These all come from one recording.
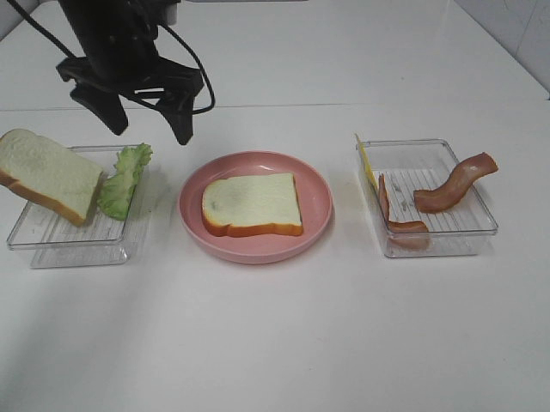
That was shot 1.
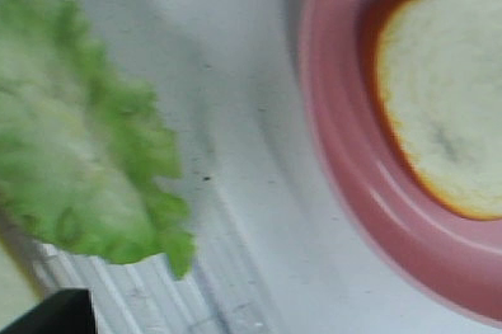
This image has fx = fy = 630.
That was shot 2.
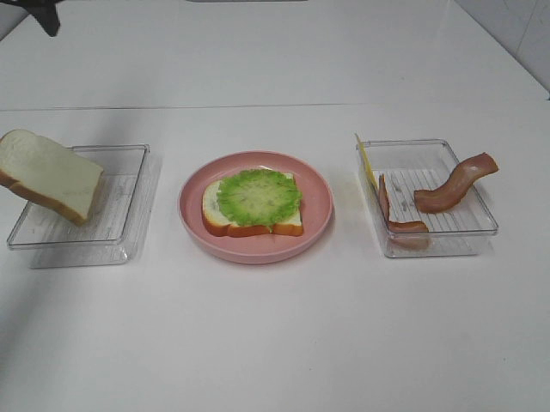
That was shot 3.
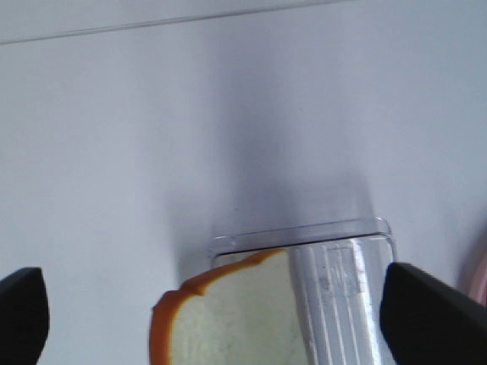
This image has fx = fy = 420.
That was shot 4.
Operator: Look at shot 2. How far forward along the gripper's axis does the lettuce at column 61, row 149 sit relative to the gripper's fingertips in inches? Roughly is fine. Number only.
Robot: 5
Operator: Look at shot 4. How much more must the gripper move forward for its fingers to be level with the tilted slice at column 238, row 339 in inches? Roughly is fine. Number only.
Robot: 5
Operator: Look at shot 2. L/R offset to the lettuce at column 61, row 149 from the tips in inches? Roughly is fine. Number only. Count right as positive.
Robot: -4
